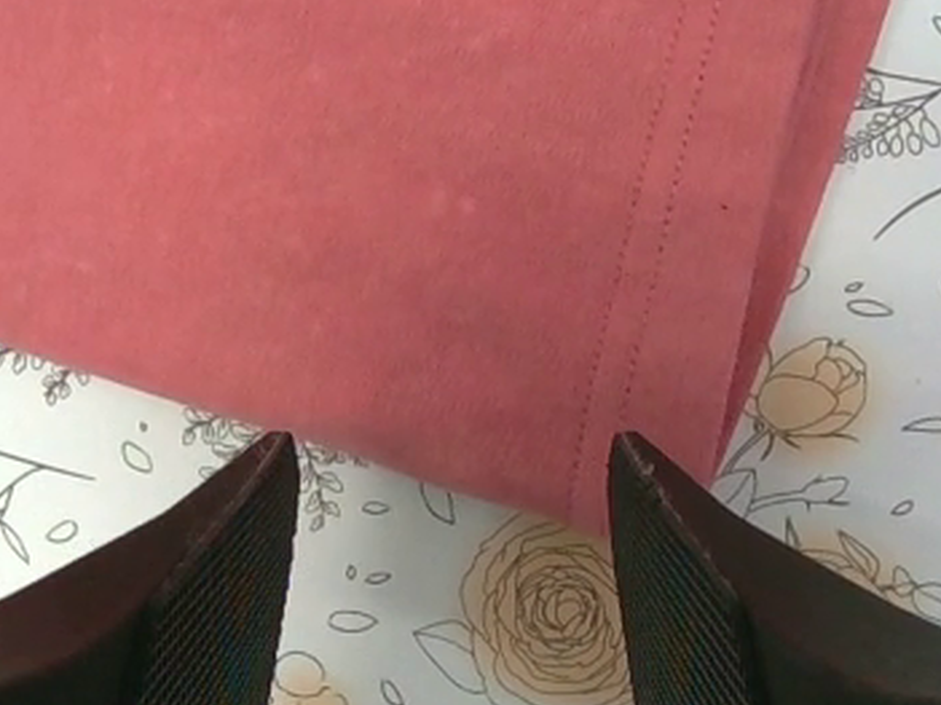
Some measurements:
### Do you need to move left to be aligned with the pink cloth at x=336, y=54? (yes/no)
Yes

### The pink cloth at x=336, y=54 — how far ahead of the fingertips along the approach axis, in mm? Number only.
74

